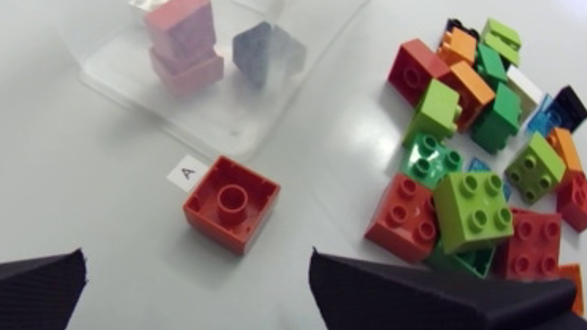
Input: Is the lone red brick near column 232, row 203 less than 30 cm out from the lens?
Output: Yes.
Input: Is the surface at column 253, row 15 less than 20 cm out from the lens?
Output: Yes.
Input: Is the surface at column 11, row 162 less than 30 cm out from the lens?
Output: Yes.
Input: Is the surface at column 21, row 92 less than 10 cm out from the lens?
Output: No.
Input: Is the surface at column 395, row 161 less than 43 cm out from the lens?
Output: Yes.
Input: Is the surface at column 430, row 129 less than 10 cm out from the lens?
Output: No.
